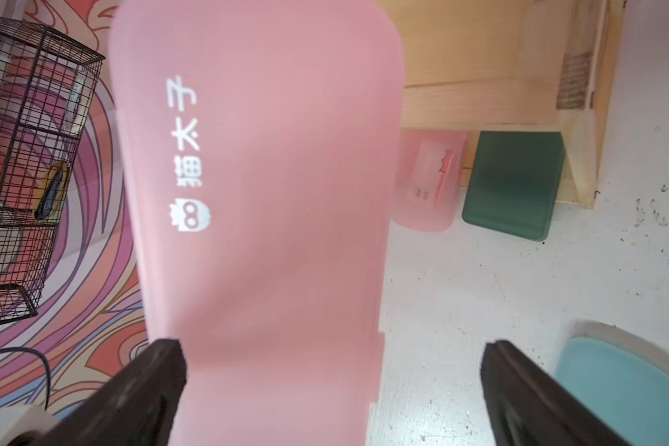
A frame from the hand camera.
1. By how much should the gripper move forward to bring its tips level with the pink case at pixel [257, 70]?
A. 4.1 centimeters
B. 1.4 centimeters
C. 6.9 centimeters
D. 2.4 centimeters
D. 2.4 centimeters
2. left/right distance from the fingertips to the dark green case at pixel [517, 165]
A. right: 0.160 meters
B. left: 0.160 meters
A. right: 0.160 meters
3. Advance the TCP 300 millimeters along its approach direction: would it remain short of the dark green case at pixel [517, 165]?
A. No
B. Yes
A. No
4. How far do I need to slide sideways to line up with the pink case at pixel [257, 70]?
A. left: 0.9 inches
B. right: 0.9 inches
A. left: 0.9 inches
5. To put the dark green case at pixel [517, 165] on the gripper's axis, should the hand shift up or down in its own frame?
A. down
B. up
A. down
